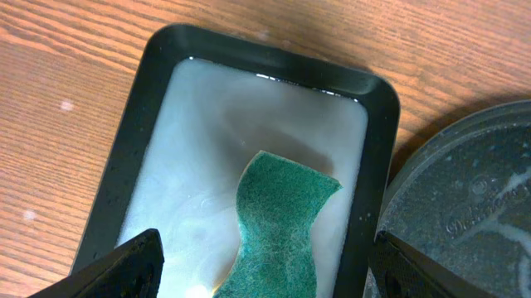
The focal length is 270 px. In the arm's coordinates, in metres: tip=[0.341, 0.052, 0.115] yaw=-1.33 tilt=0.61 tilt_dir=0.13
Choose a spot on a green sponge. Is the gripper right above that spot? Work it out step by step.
Green sponge: at (284, 190)
Where the gripper would land: (256, 218)
Gap right in the picture ≈ 0.019 m
Gap up in the picture ≈ 0.019 m
Picture right, in the arm's axes = (cos(yaw), sin(yaw)) = (cos(-1.33), sin(-1.33)) = (0.238, -0.971)
Picture up, in the arm's axes = (-sin(yaw), cos(yaw)) = (0.971, 0.238)
Move = gap right × picture right + gap up × picture up = 0.019 × (0.238, -0.971) + 0.019 × (0.971, 0.238) = (0.023, -0.014) m
New position = tip + move = (0.341, 0.052) + (0.023, -0.014) = (0.364, 0.038) m
Length of the move = √(0.023² + (-0.014)²) = 0.027 m
Lined up (within 0.02 m)? 0.027 ≥ 0.02, so no
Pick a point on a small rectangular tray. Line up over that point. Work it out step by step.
Small rectangular tray: at (181, 41)
Where the gripper would land: (256, 218)
Gap right in the picture ≈ -0.059 m
Gap up in the picture ≈ 0.132 m
Picture right, in the arm's axes = (cos(yaw), sin(yaw)) = (cos(-1.33), sin(-1.33)) = (0.238, -0.971)
Picture up, in the arm's axes = (-sin(yaw), cos(yaw)) = (0.971, 0.238)
Move = gap right × picture right + gap up × picture up = -0.059 × (0.238, -0.971) + 0.132 × (0.971, 0.238) = (0.114, 0.089) m
New position = tip + move = (0.341, 0.052) + (0.114, 0.089) = (0.455, 0.141) m
Length of the move = √(0.114² + 0.089²) = 0.145 m
Lined up before the move (within 0.02 m)? 0.145 ≥ 0.02, so no
